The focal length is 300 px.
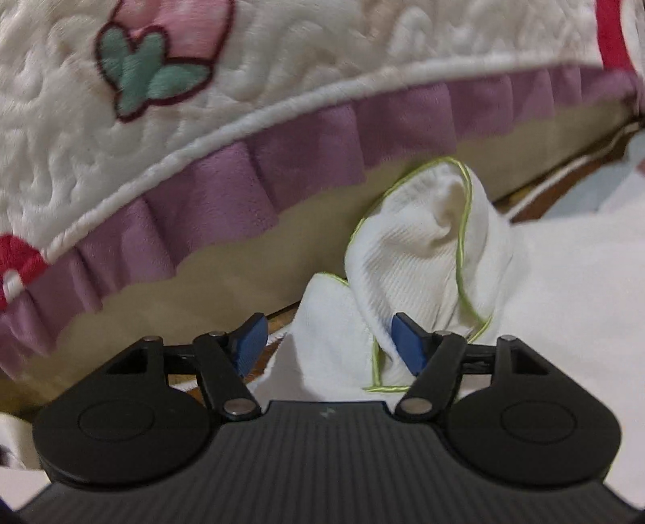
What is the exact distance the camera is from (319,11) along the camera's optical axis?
10.4cm

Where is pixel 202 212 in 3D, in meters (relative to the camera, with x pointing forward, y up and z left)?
(0.148, 0.020, 0.065)

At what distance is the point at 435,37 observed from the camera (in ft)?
0.42

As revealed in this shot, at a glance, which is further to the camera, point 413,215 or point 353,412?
point 413,215

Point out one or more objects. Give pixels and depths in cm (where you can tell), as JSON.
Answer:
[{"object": "collar", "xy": [423, 241], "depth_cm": 19.5}, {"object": "purple ruffle", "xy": [306, 141]}]

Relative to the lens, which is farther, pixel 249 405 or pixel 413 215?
pixel 413 215

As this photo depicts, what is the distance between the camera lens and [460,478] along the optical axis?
0.133ft

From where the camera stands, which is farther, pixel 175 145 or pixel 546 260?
pixel 546 260

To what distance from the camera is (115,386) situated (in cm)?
6.0

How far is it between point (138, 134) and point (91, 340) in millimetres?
165

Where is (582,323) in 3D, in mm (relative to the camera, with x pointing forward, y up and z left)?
(165, -55, -196)

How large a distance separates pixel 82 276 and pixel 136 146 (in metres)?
0.09

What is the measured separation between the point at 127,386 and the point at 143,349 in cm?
2.4

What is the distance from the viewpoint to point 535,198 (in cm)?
25.3

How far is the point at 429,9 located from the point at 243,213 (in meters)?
0.15

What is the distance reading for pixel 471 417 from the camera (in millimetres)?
56

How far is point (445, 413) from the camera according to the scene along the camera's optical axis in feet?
0.20

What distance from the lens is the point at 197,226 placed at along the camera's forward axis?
15.2 cm
